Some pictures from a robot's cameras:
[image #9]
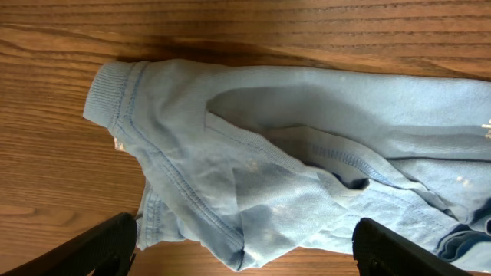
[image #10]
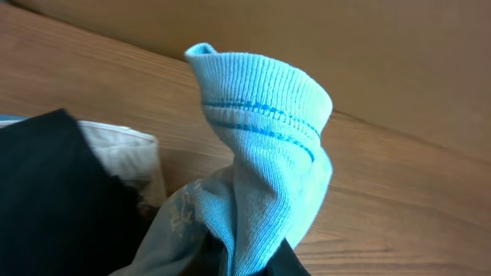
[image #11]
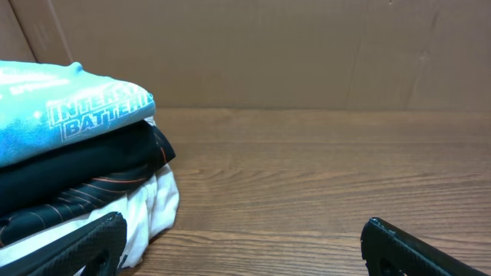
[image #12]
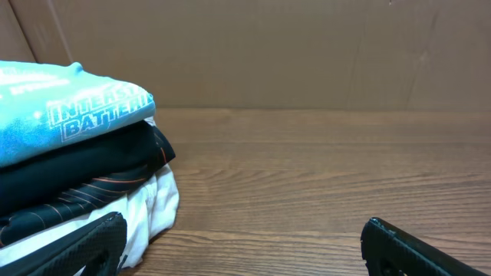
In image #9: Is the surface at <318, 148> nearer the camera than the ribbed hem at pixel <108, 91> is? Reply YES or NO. NO
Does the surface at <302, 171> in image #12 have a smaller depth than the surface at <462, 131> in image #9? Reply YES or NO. NO
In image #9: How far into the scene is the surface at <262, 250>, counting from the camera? roughly 18.6 cm
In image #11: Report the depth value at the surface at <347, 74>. roughly 57.1 cm
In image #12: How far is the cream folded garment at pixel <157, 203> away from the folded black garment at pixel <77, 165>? roughly 10.3 cm
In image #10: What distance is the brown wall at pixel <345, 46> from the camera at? roughly 36.8 cm
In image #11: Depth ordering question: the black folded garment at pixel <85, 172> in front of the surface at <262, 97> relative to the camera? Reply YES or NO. YES
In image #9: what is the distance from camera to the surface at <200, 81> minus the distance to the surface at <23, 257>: roughly -13.5 cm
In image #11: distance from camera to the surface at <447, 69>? roughly 55.5 cm
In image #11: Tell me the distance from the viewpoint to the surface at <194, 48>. roughly 55.9 cm
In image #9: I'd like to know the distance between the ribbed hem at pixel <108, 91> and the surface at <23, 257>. roughly 27.0 cm
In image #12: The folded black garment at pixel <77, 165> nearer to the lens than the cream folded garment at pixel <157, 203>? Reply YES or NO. YES
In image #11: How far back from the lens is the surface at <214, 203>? roughly 34.1 cm
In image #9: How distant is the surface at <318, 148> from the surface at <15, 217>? roughly 29.7 cm
